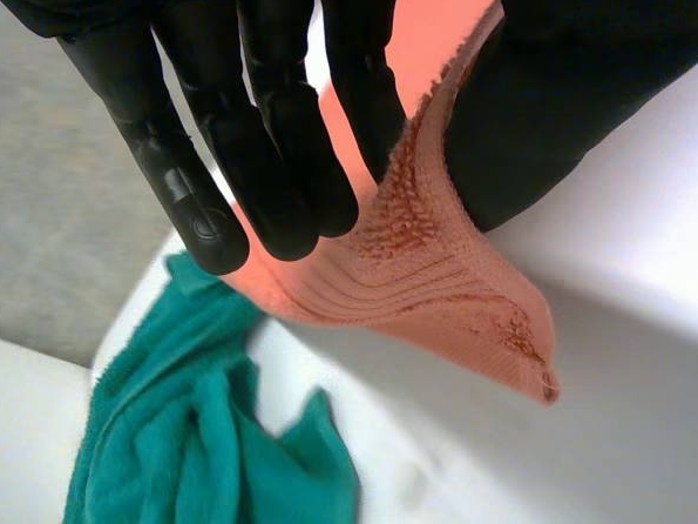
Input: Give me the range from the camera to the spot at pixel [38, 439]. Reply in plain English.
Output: Somewhere near 48.3 cm.
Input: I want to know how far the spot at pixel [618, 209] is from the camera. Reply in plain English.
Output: About 18.7 cm.
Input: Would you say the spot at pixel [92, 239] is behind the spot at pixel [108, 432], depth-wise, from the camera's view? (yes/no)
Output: yes
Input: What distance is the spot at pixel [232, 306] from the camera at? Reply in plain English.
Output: That's 32.0 cm.
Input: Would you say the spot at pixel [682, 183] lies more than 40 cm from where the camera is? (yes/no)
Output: no
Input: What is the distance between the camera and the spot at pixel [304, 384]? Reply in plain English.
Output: Approximately 27.3 cm.
